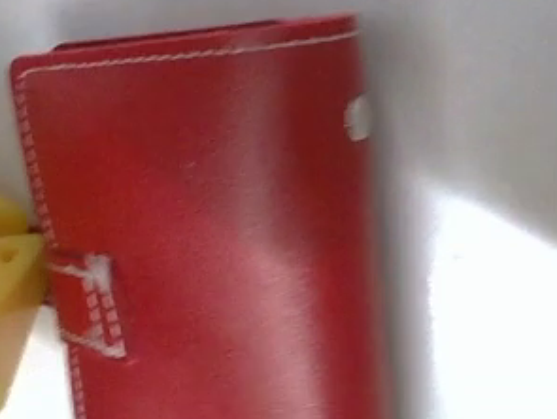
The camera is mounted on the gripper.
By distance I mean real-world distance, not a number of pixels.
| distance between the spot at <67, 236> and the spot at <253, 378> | 4.9 cm |
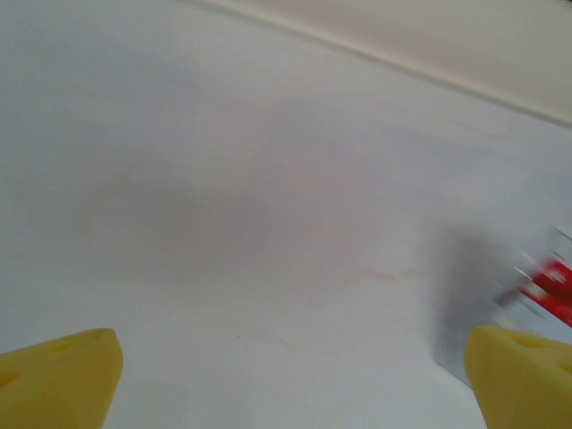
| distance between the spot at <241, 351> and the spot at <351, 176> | 19.6 cm |
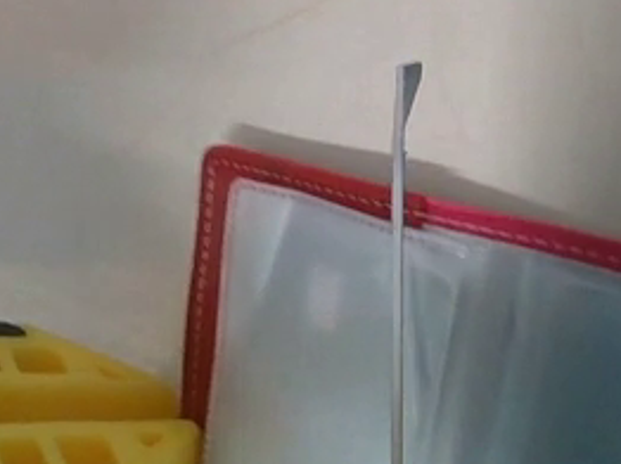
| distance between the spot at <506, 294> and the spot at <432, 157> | 2.8 cm |
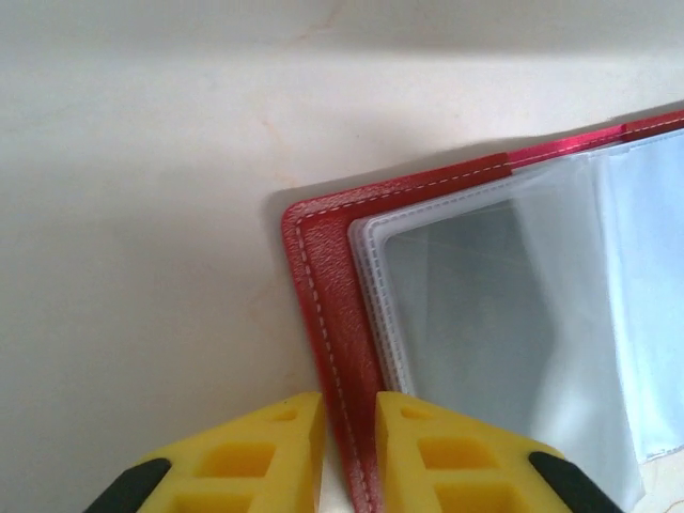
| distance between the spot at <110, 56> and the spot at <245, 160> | 3.1 cm |
